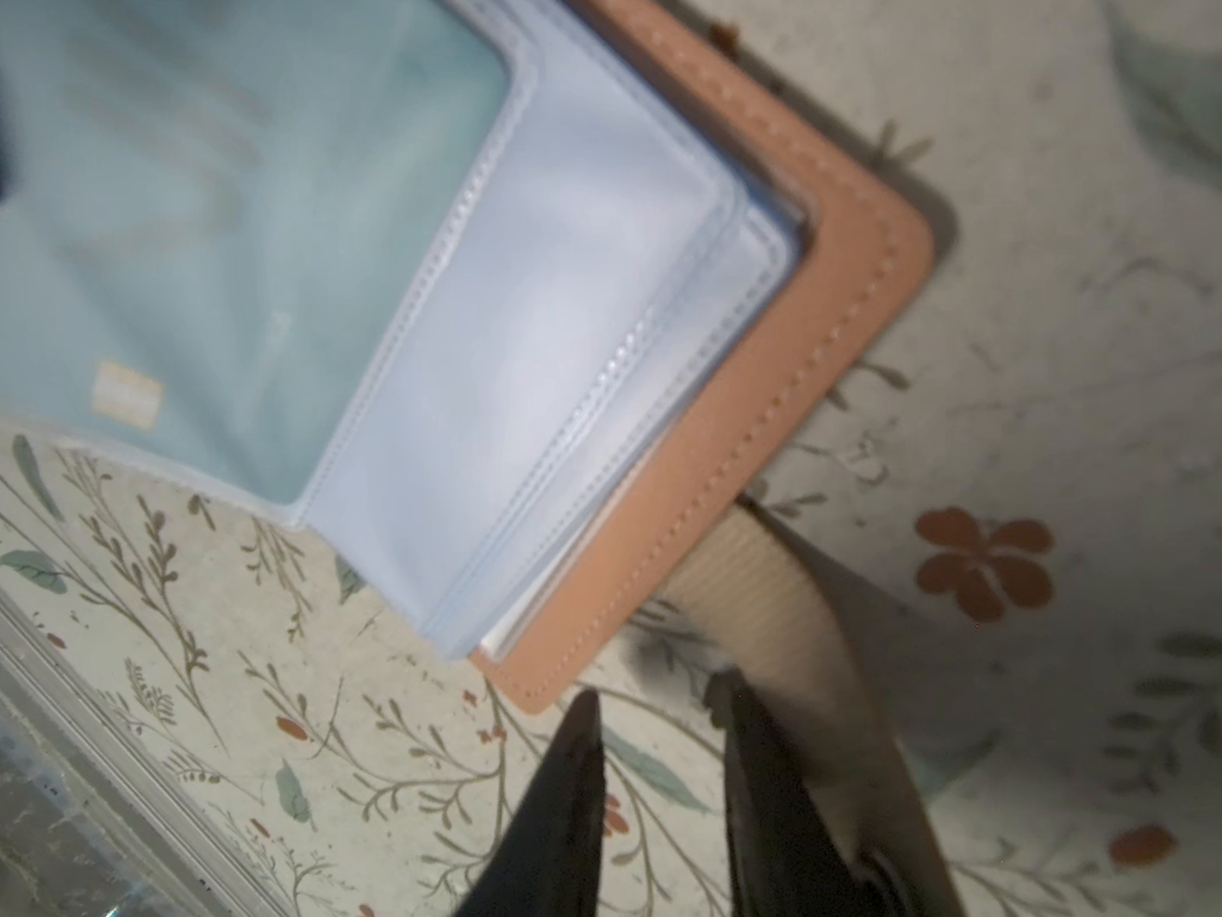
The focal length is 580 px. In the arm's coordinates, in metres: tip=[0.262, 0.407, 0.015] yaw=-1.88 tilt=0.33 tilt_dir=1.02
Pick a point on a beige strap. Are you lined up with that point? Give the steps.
Beige strap: pixel (757, 596)
Going straight down, the gripper lands at: (685, 702)
Error right in the picture: about 0.011 m
Error up in the picture: about 0.028 m
Picture right, in the arm's axes = (cos(yaw), sin(yaw)) = (cos(-1.88), sin(-1.88)) = (-0.304, -0.953)
Picture up, in the arm's axes = (-sin(yaw), cos(yaw)) = (0.953, -0.304)
Move = error right * picture right + error up * picture up = 0.011 * (-0.304, -0.953) + 0.028 * (0.953, -0.304) = (0.023, -0.019) m
New position = tip + move = (0.262, 0.407) + (0.023, -0.019) = (0.285, 0.388) m
Distance to move = sqrt(0.023^2 + (-0.019)^2) = 0.030 m
Lined up (within 0.02 m)? 0.030 >= 0.02, so no
